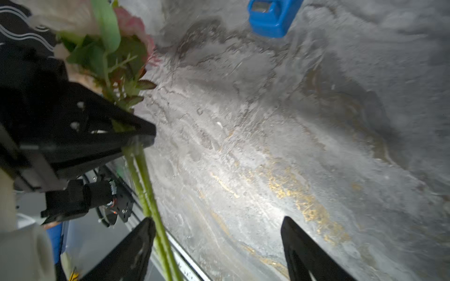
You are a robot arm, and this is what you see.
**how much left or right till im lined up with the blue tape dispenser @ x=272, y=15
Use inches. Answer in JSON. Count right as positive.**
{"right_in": 2.5}

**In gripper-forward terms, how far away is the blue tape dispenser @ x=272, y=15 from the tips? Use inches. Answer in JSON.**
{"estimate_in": 6.6}

